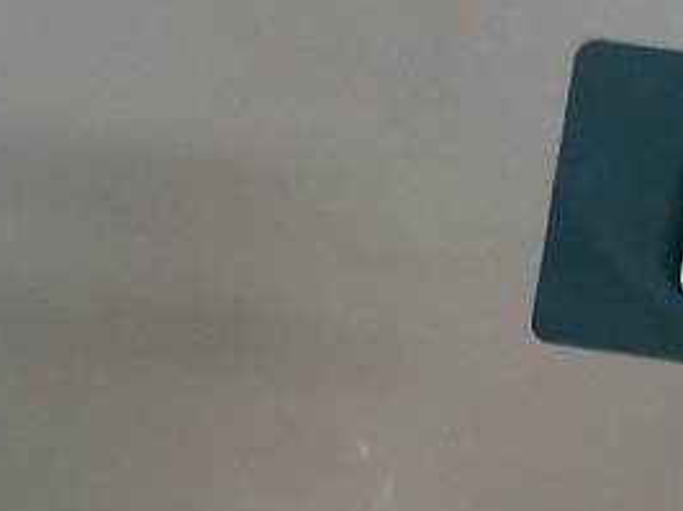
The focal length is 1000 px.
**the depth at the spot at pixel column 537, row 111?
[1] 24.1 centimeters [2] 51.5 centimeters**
2

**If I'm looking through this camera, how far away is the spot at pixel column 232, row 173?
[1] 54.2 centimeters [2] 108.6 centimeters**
1

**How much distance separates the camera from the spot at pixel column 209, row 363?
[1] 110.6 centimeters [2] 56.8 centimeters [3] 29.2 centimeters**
2

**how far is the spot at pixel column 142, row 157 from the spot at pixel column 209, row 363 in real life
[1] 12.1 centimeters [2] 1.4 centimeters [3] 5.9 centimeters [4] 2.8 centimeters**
1

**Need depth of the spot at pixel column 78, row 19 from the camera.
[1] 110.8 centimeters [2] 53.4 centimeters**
2

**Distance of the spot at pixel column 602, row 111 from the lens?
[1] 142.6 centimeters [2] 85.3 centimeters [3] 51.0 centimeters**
3

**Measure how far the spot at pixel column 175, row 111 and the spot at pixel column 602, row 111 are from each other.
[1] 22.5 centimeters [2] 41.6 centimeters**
1

